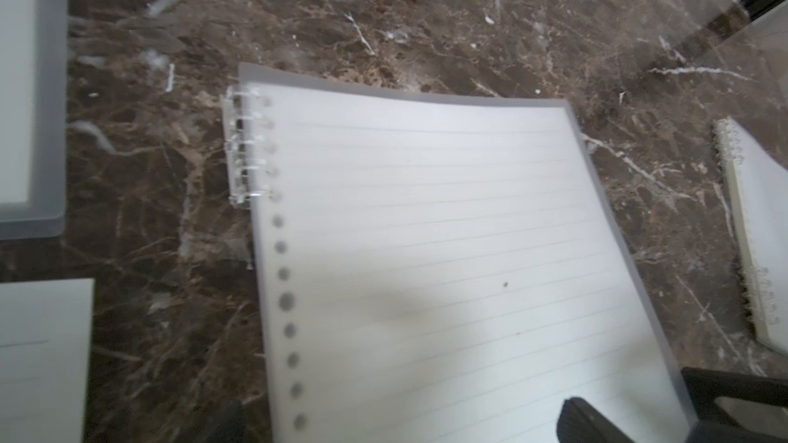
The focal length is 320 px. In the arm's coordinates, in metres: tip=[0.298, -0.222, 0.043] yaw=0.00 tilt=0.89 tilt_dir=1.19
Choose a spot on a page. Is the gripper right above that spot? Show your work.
Page: at (451, 303)
Where the gripper would land: (365, 403)
Gap right in the picture ~ 0.040 m
Gap up in the picture ~ 0.038 m
Picture right, in the arm's axes = (cos(yaw), sin(yaw)) = (cos(0.00), sin(0.00)) = (1.000, 0.000)
Picture up, in the arm's axes = (-sin(yaw), cos(yaw)) = (0.000, 1.000)
Move = gap right * picture right + gap up * picture up = 0.040 * (1.000, 0.000) + 0.038 * (0.000, 1.000) = (0.040, 0.038) m
New position = tip + move = (0.298, -0.222) + (0.040, 0.038) = (0.338, -0.184) m
Distance to move = sqrt(0.040**2 + 0.038**2) = 0.055 m
Lined up (within 0.02 m)? 0.055 >= 0.02, so no
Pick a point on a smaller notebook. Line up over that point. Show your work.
Smaller notebook: at (769, 189)
Where the gripper would land: (365, 403)
Gap right in the picture ~ 0.417 m
Gap up in the picture ~ 0.166 m
Picture right, in the arm's axes = (cos(yaw), sin(yaw)) = (cos(0.00), sin(0.00)) = (1.000, 0.000)
Picture up, in the arm's axes = (-sin(yaw), cos(yaw)) = (0.000, 1.000)
Move = gap right * picture right + gap up * picture up = 0.417 * (1.000, 0.000) + 0.166 * (0.000, 1.000) = (0.417, 0.166) m
New position = tip + move = (0.298, -0.222) + (0.417, 0.166) = (0.715, -0.056) m
Distance to move = sqrt(0.417**2 + 0.166**2) = 0.449 m
Lined up to begin with (within 0.02 m)? 0.449 >= 0.02, so no
